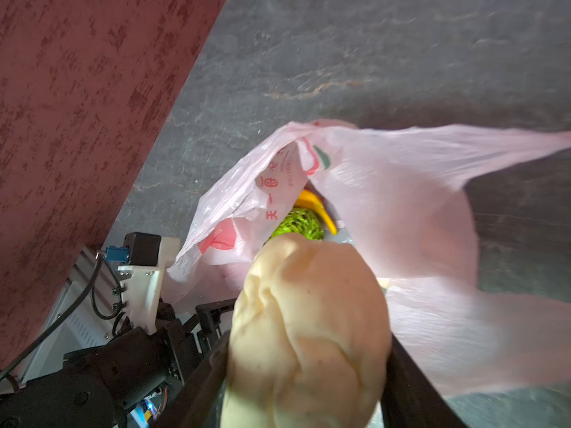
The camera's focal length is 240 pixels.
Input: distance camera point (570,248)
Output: 219 mm.
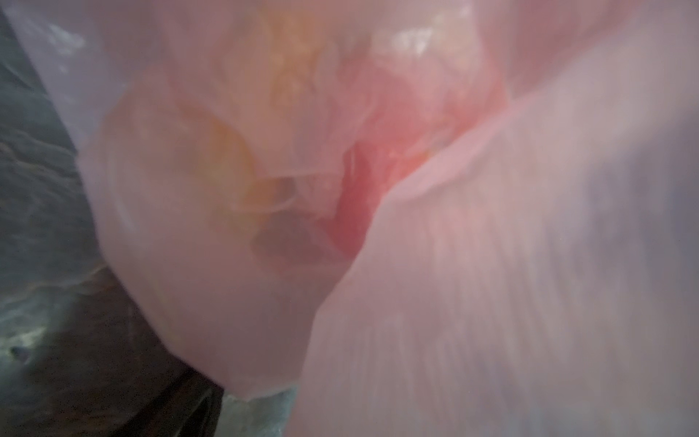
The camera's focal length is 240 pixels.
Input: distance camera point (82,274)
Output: 76 mm.
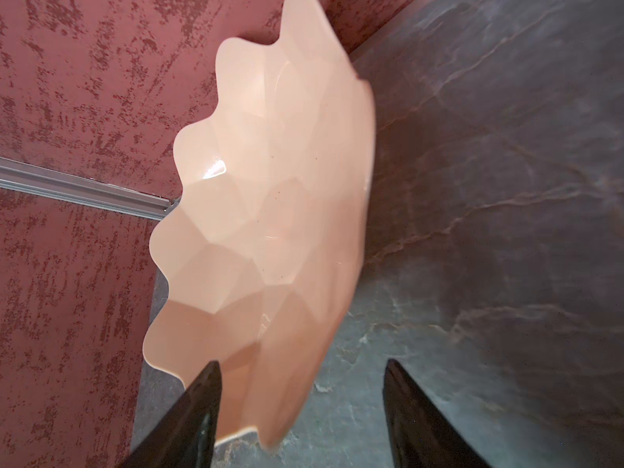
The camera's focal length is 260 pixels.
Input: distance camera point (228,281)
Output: 237 mm.
